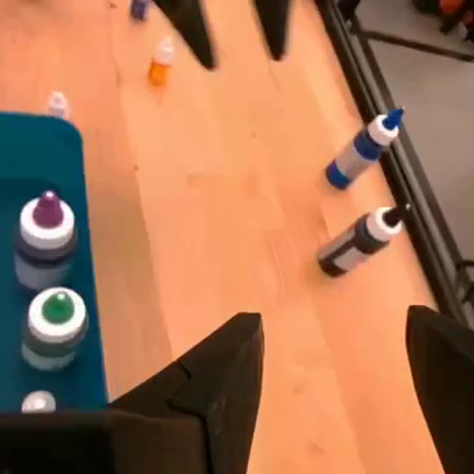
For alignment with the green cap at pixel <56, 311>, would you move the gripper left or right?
Left
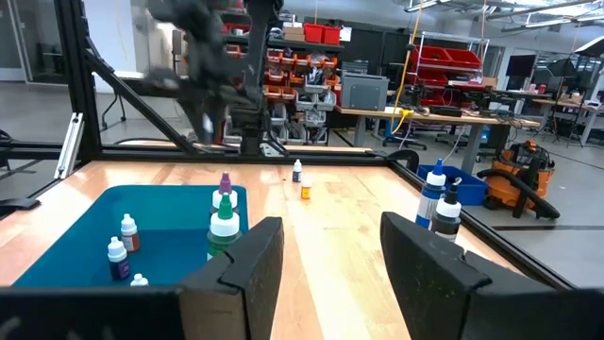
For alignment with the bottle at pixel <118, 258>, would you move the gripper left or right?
Left
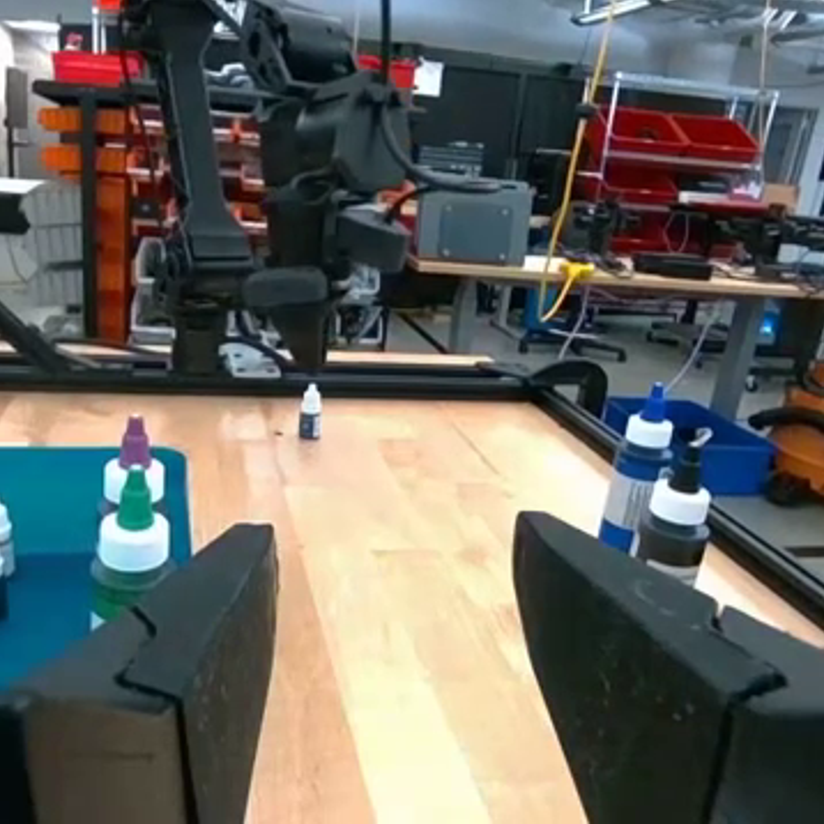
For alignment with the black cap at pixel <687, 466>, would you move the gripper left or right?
Right
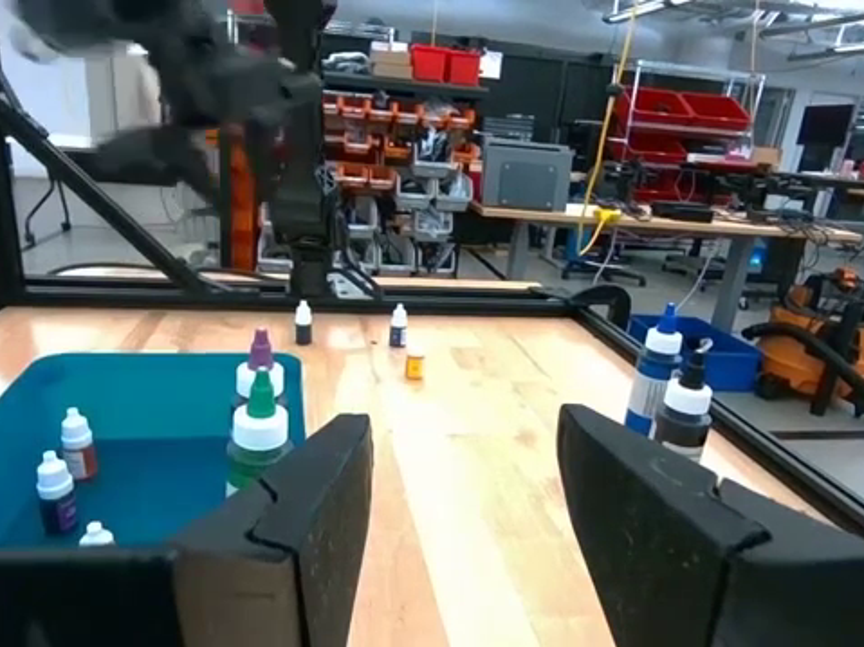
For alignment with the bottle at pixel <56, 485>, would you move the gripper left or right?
Left
